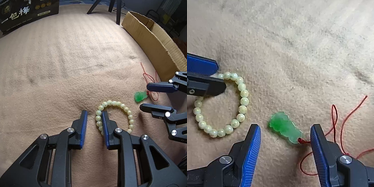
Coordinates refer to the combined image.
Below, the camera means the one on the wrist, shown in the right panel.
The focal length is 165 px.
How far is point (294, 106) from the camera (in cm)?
14.3
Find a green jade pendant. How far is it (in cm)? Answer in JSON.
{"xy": [285, 131], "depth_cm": 13.2}
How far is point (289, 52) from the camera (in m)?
0.166
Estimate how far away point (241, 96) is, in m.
0.145
